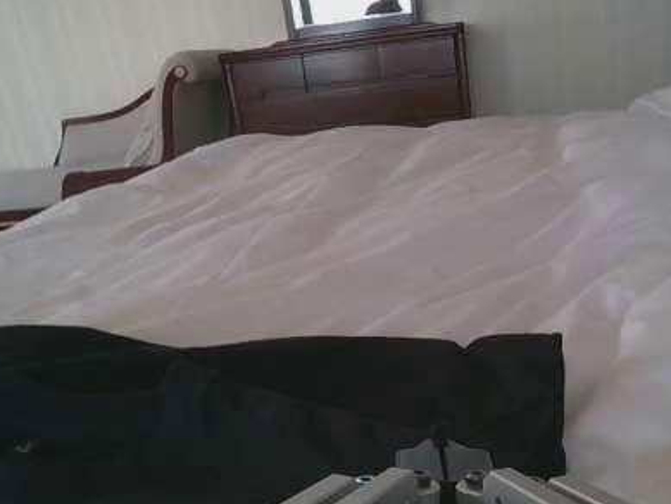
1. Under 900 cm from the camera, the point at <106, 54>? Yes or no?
yes
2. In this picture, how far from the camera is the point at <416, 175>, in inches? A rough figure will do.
43 in
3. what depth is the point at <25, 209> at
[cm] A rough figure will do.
349 cm
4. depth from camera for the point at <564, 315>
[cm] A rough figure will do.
50 cm
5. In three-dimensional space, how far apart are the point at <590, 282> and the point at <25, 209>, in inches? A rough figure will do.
134 in
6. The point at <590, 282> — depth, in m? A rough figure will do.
0.56 m
